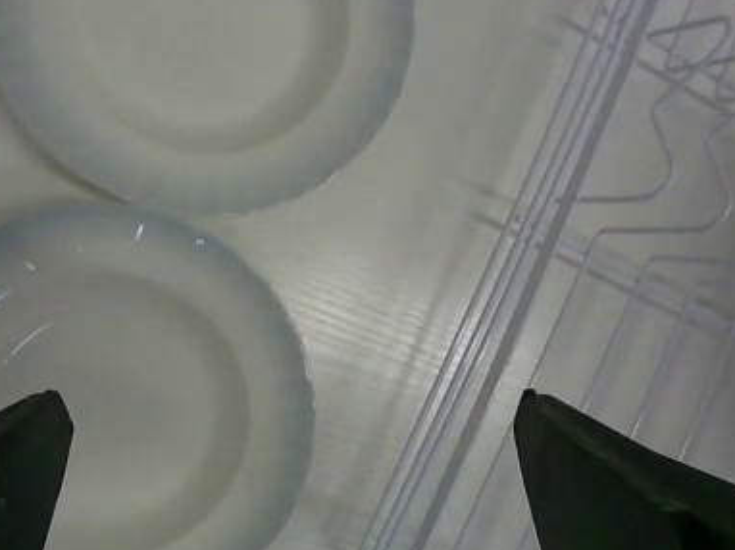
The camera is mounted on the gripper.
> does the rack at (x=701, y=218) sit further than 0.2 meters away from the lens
Yes.
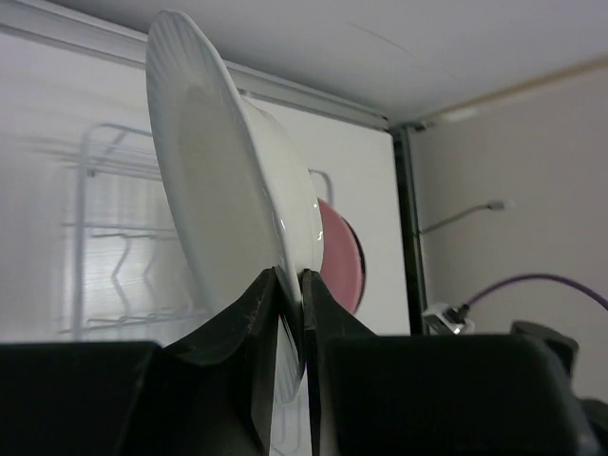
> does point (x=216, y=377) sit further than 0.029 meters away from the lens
Yes.
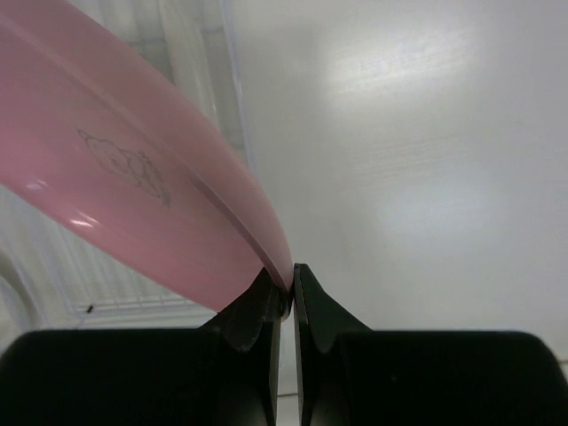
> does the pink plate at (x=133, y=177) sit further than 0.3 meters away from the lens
No.
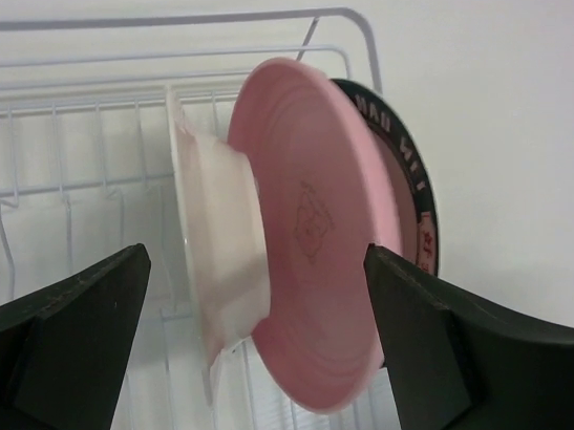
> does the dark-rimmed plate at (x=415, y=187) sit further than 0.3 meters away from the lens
No.
